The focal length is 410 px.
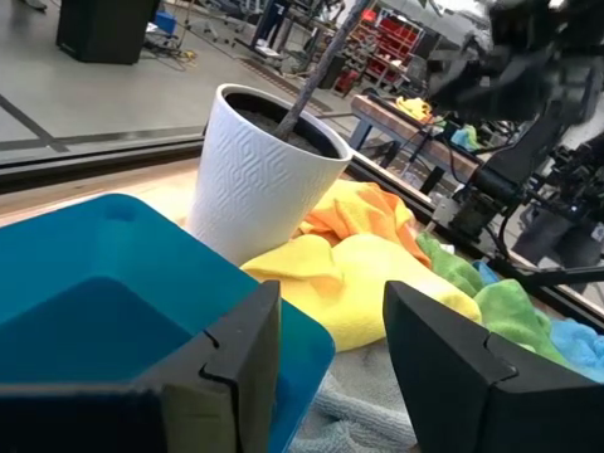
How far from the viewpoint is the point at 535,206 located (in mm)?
675

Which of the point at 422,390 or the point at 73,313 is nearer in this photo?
the point at 422,390

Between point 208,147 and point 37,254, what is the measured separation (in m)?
0.153

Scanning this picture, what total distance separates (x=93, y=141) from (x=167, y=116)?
2.670ft

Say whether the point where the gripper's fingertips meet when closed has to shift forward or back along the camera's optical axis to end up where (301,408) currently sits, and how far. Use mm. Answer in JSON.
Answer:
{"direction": "forward", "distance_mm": 127}

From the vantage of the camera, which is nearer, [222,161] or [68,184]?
[222,161]

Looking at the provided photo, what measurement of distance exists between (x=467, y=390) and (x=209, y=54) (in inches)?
210.33

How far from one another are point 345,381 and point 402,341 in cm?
26.3

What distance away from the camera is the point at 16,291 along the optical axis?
0.796 ft

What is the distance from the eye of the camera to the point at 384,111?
1.793 metres

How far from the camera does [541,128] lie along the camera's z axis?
2.089ft

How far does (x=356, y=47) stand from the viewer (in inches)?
181.99

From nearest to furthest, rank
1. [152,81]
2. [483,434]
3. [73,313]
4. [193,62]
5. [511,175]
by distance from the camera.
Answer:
[483,434] < [73,313] < [511,175] < [152,81] < [193,62]

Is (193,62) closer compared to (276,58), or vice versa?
(193,62)

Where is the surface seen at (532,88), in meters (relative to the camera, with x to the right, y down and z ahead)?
(0.242, -0.144, 0.425)

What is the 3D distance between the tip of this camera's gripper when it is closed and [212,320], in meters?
0.205

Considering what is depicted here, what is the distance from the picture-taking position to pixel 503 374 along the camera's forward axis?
2.35 inches

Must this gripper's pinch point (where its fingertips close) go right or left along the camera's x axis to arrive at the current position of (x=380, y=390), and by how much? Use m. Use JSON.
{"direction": "right", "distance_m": 0.057}

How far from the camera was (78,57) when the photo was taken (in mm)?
2981

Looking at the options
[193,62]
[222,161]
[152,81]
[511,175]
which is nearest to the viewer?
[222,161]

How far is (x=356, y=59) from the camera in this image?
182.39 inches

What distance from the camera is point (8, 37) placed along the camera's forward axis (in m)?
2.783

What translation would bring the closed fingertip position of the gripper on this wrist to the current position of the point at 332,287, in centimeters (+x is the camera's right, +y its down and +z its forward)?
(1.6, 3.2, 24.0)

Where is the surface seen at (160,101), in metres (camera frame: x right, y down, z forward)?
(-1.073, -0.948, 3.086)

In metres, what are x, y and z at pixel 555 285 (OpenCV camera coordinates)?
(0.447, 0.103, 0.712)

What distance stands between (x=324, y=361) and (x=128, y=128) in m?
2.588

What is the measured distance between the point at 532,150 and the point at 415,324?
26.51 inches
